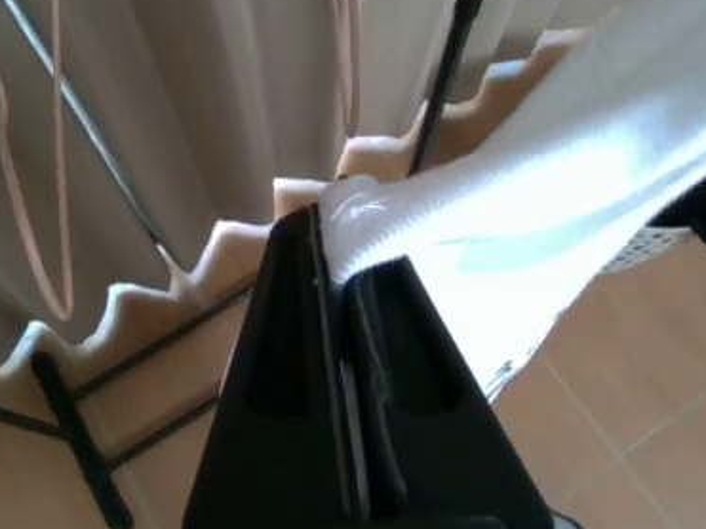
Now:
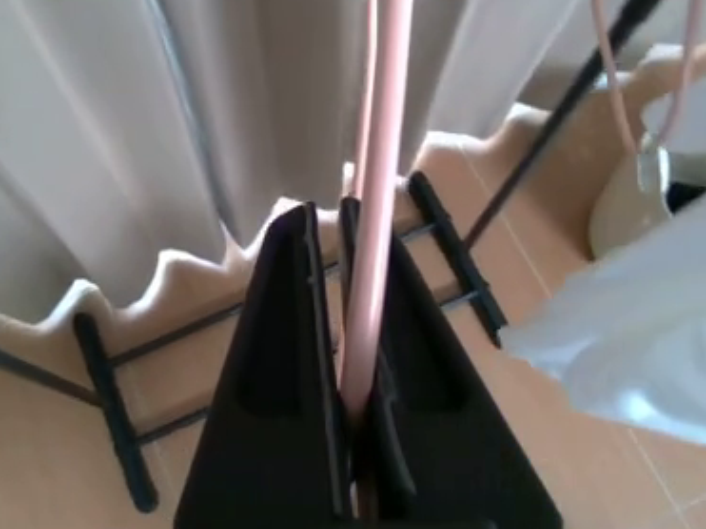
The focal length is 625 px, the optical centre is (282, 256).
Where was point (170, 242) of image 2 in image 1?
[116, 276]
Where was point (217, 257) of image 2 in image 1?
[164, 285]
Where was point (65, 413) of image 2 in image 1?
[34, 452]
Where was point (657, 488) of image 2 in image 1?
[599, 439]
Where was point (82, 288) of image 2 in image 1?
[36, 329]
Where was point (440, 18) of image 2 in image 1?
[322, 34]
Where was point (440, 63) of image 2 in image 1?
[333, 75]
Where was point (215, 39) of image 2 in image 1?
[108, 80]
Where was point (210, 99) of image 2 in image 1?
[115, 135]
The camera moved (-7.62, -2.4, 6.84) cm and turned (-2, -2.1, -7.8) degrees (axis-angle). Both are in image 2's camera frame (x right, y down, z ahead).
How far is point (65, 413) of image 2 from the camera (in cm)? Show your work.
In image 1: (34, 452)
Lens distortion: small
Without the rotation = (34, 452) rotated by (2, 2.1, 7.8) degrees = (40, 393)
Parallax in x = 40 - 65 = -25 px
Pixels from centre = 40 - 282 = -242 px
Depth = (focal length × move right - pixels from centre × move ahead) / parallax = (625 × (-7.62) - (-242) × 6.84) / (-25) = (-4762.5 - (-1655.28)) / (-25) = -3107.22 / (-25) = 124.3 cm
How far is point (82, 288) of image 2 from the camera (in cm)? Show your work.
In image 1: (36, 329)
Lens distortion: small
Without the rotation = (36, 329) rotated by (2, 2.1, 7.8) degrees = (57, 274)
Parallax in x = 57 - 82 = -25 px
Pixels from centre = 57 - 282 = -225 px
Depth = (focal length × move right - pixels from centre × move ahead) / parallax = (625 × (-7.62) - (-225) × 6.84) / (-25) = (-4762.5 - (-1539)) / (-25) = -3223.5 / (-25) = 128.9 cm
